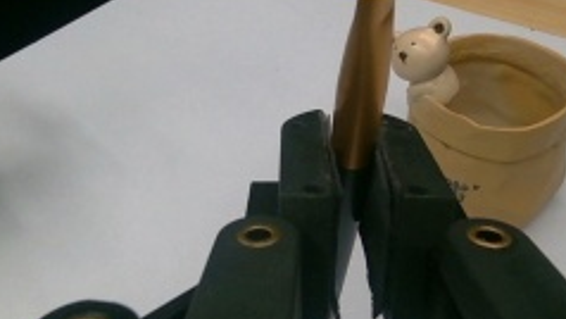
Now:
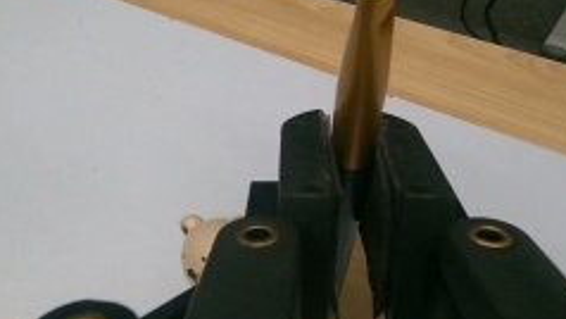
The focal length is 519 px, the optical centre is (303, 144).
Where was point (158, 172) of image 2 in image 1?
[331, 73]
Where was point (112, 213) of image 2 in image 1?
[294, 97]
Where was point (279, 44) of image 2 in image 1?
[429, 0]
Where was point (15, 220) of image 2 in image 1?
[217, 98]
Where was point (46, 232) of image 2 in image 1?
[242, 106]
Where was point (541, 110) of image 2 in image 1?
out of view
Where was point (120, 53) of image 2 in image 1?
out of view
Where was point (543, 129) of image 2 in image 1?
out of view
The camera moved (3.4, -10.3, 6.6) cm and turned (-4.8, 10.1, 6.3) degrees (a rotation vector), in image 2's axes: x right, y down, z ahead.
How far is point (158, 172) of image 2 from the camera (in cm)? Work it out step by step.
In image 1: (331, 73)
Lens distortion: small
With the camera's turn undone = (331, 73) rotated by (4.8, -10.1, -6.3) degrees = (228, 30)
Shift in y = 30 − 172 = -142 px
Pixels from centre = 30 − 144 = -114 px
Depth = (focal length × move down − pixels from centre × move ahead) ÷ shift = (519 × (-10.3) − (-114) × 6.6) ÷ (-142) = (-5345.7 − (-752.4)) ÷ (-142) = -4593.3 ÷ (-142) = 32.3 cm
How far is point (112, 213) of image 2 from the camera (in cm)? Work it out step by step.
In image 1: (294, 97)
Lens distortion: small
With the camera's turn undone = (294, 97) rotated by (4.8, -10.1, -6.3) degrees = (193, 58)
Shift in y = 58 − 213 = -155 px
Pixels from centre = 58 − 144 = -86 px
Depth = (focal length × move down − pixels from centre × move ahead) ÷ shift = (519 × (-10.3) − (-86) × 6.6) ÷ (-155) = (-5345.7 − (-567.6)) ÷ (-155) = -4778.1 ÷ (-155) = 30.8 cm
